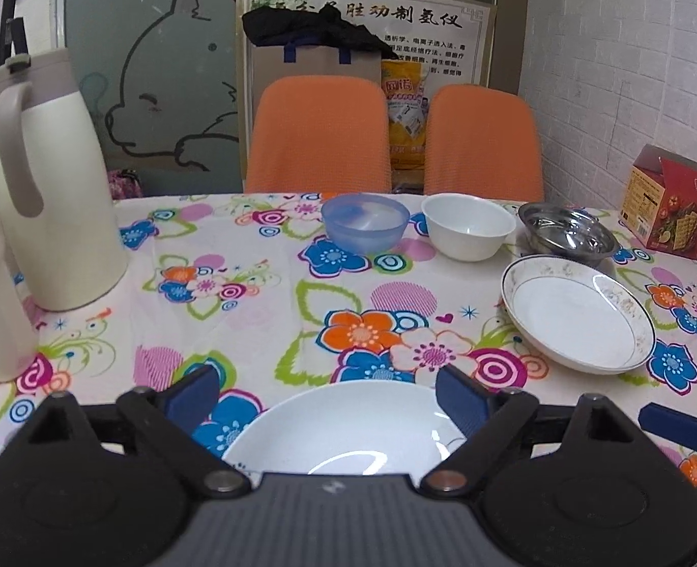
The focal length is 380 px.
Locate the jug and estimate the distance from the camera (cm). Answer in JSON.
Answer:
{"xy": [56, 183], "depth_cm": 25.3}

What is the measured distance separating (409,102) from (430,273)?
103.8 centimetres

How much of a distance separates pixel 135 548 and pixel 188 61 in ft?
5.205

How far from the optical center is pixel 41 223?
10.07 inches

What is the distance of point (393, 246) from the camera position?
418 mm

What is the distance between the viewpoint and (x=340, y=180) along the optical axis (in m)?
0.934

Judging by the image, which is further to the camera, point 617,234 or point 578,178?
point 578,178

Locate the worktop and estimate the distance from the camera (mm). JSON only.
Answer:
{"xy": [265, 305], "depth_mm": 346}

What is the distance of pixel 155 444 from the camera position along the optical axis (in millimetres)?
68

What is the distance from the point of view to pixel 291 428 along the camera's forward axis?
215 millimetres

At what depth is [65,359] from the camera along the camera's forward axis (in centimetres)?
26.2

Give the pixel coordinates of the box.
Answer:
(677, 214)

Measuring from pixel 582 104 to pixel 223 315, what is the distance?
3.802ft

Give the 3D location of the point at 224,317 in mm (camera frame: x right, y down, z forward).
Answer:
(-112, 31, 328)

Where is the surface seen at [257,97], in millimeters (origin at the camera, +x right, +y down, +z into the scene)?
(-293, -603, 1098)

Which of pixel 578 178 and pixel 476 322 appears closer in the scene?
pixel 476 322

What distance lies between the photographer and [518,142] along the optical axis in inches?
37.98

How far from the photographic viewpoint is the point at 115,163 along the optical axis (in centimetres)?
139.3

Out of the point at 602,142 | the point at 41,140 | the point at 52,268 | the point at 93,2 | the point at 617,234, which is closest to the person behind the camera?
the point at 41,140

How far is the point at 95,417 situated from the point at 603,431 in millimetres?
135
